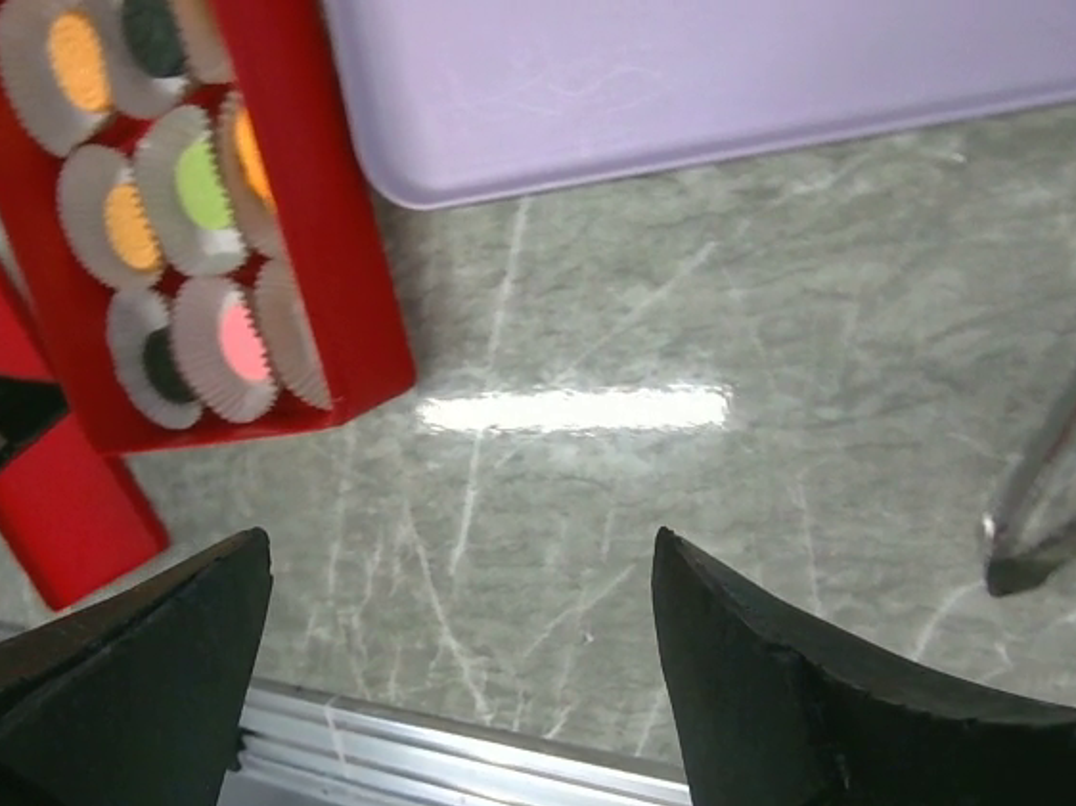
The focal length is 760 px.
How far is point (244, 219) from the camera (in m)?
0.374
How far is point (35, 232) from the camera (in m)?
0.419
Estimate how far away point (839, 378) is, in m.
0.292
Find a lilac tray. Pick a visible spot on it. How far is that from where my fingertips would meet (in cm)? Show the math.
Where the fingertips would meet: at (456, 549), depth ≈ 14.9 cm
Lilac tray: at (479, 100), depth ≈ 31.7 cm
Forward = object depth − fingertip depth = 31.7 − 14.9 = 16.8 cm
Right of the fingertips ≈ 0.4 cm
Down from the fingertips ≈ -16.9 cm
Total distance = √(forward² + right² + down²) = √(16.8² + 0.4² + (-16.9)²) = 23.8 cm
